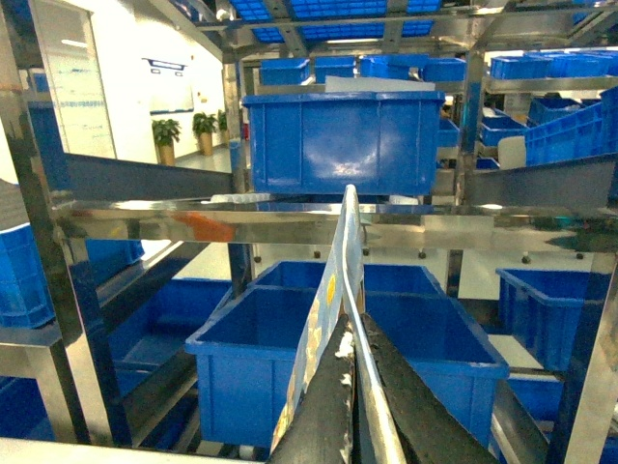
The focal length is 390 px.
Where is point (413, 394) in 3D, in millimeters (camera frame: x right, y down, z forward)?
(17, 28, 70)

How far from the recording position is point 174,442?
3.048ft

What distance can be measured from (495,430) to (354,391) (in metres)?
0.794

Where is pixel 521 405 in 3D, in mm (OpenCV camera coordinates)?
(340, 275, 647)

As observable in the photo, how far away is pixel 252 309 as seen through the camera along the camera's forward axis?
0.900 metres

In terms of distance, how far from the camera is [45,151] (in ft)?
1.460

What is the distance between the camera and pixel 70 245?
486 millimetres

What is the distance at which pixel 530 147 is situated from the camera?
101.5cm

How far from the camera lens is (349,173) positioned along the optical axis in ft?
2.283

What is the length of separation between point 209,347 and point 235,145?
2.217ft

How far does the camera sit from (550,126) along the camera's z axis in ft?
2.985

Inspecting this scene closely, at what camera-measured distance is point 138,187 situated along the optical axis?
672 millimetres

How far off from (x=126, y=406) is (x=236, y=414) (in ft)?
0.652

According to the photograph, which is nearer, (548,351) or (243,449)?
(243,449)

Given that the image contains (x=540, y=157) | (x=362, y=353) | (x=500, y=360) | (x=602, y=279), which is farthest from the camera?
(x=540, y=157)

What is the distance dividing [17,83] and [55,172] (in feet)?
0.323

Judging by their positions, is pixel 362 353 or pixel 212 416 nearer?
pixel 362 353

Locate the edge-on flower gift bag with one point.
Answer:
[333,291]
